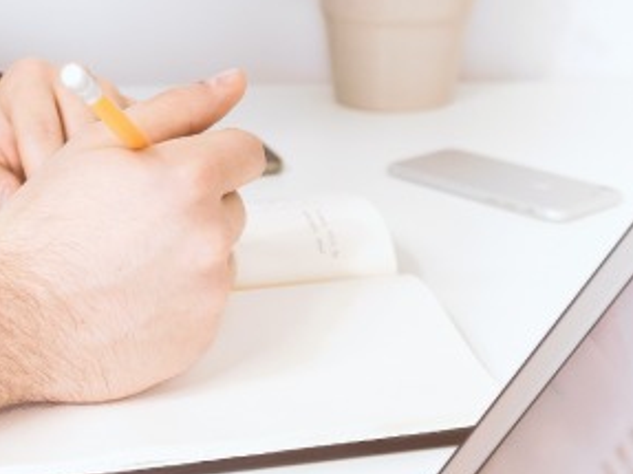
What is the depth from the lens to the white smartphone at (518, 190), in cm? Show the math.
Edges: (402, 159), (605, 211)
Physical size across the view ≈ 16.1 cm
Size in the image = √((605 − 402)² + (211 − 159)²) = 210 px
Focal length ≈ 1060 px
Distance from the camera = focal length × physical size / size in the image = 1060 × 16.1 / 210 = 81.3 cm
